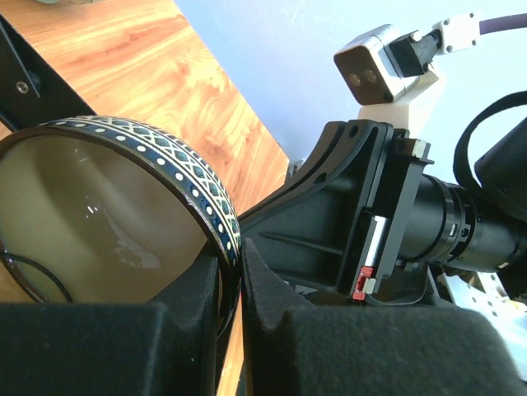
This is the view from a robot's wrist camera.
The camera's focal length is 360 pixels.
<question>The dark patterned bowl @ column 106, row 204 within 0.04 meters of the fingers' ends? (yes/no)</question>
<answer>No.</answer>
